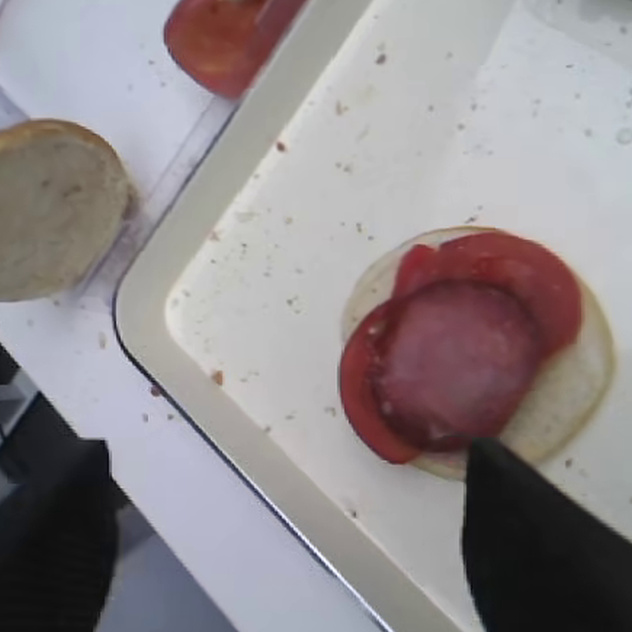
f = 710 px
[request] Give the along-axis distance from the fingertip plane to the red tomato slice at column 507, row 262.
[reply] 12.6 centimetres.
